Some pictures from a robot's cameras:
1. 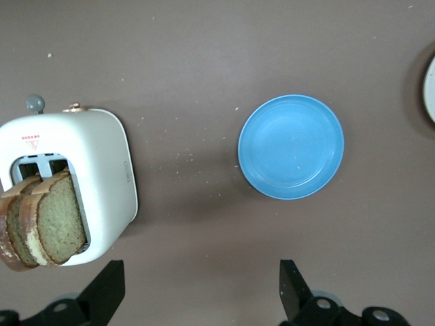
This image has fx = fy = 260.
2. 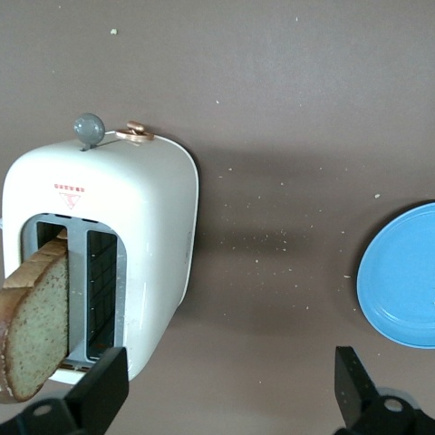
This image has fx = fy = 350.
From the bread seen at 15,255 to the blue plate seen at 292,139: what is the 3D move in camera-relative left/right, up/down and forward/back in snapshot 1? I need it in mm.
Right: 376mm, up: 154mm, forward: 203mm

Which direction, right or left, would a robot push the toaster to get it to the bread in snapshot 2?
Left

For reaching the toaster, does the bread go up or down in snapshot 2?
Up

